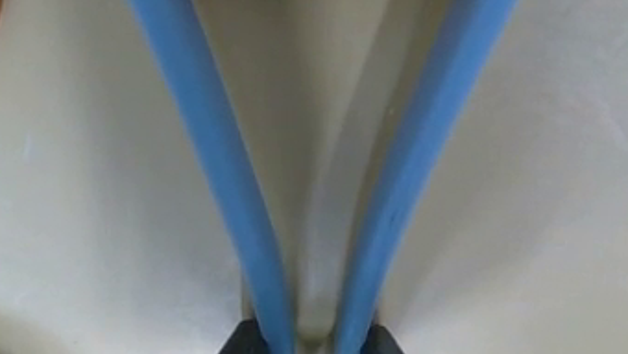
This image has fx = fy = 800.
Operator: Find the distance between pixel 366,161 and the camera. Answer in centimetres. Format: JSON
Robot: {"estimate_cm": 12.4}
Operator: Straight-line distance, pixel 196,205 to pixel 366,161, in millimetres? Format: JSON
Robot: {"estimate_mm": 29}
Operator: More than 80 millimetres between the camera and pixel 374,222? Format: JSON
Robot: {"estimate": true}
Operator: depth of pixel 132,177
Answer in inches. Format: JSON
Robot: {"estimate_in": 5.0}
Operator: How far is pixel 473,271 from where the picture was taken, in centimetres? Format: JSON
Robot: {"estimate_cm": 13.8}
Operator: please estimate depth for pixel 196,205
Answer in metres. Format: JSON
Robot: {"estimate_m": 0.130}
